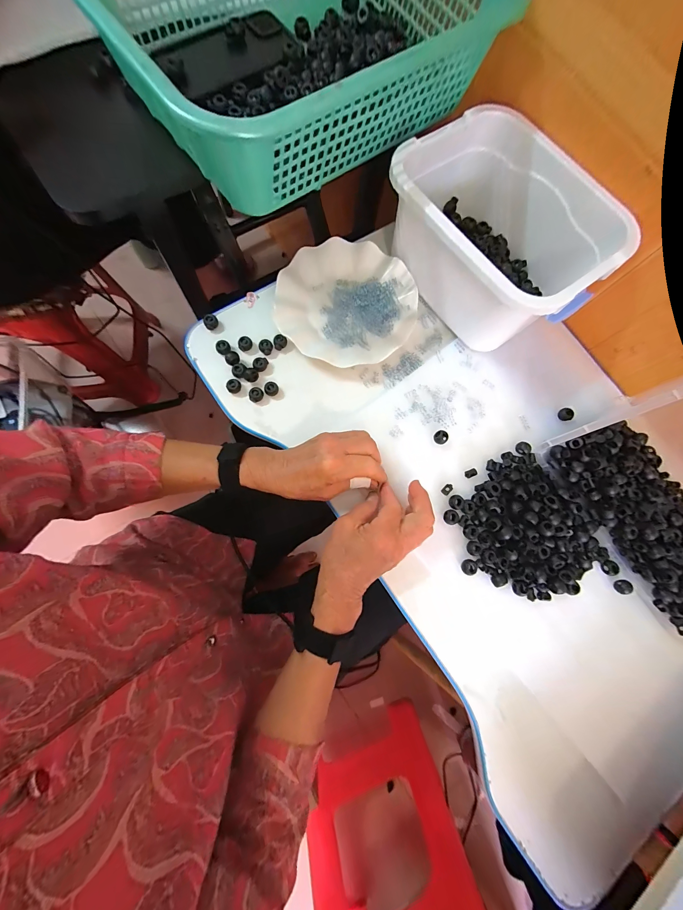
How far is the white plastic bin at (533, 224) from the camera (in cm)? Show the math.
Opposite edges: (428, 133), (559, 312)
True size: about 27.5 cm
Apparent size = sqrt((559 - 428)^2 + (312 - 133)^2) = 222 px
Focal length: about 310 px
Depth = focal length * true size / apparent size = 310 * 27.5 / 222 = 38.4 cm
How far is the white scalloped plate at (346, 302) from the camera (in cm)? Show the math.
Opposite edges: (273, 302), (418, 302)
True size: about 19.3 cm
Apparent size = 418 - 273 = 145 px
Depth = focal length * true size / apparent size = 310 * 19.3 / 145 = 41.3 cm
